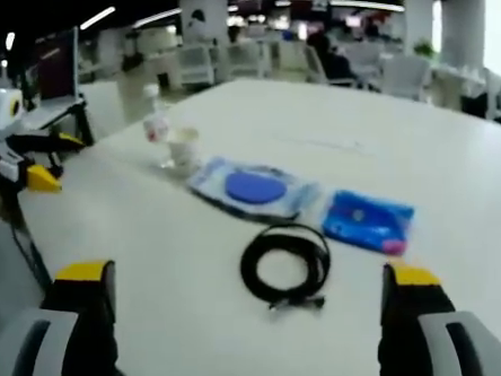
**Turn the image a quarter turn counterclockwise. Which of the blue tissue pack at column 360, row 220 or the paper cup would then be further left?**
the paper cup

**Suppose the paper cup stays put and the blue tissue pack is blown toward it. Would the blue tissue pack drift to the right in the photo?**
no

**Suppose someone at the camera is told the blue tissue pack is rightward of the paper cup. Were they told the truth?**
yes

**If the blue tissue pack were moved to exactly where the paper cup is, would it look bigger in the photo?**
no

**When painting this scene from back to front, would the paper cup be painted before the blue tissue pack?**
yes

